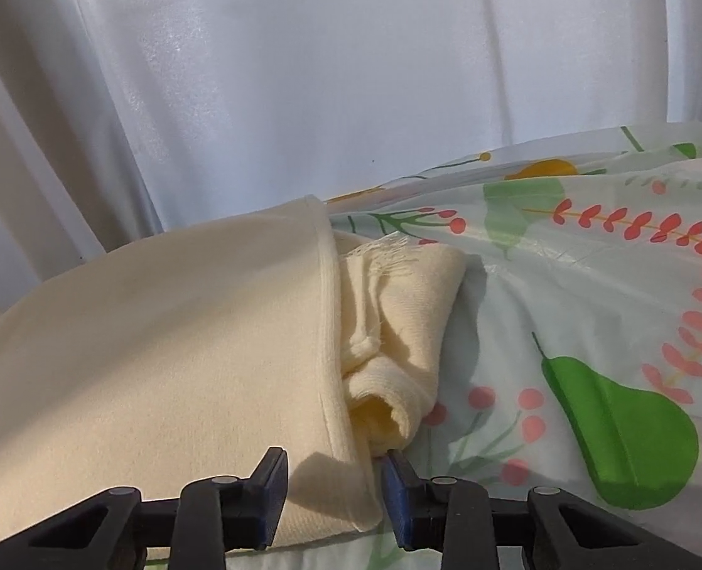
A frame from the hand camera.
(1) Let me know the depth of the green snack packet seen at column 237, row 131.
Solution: I can't see the green snack packet here.
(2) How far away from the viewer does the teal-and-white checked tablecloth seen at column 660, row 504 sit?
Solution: I'd need a view that shows the teal-and-white checked tablecloth, and this one doesn't.
